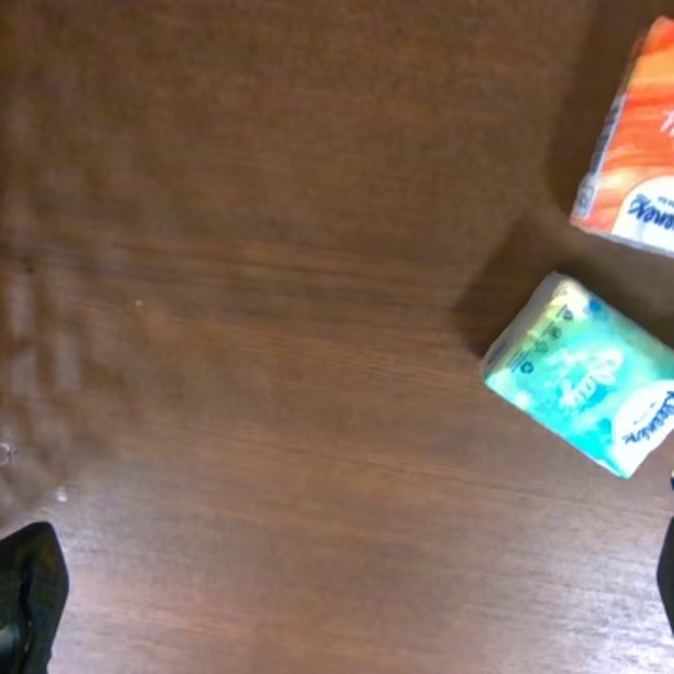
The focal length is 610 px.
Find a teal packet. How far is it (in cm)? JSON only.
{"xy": [575, 366], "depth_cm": 23.6}
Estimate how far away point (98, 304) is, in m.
0.274
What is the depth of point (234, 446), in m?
0.287
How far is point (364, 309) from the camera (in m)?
0.267
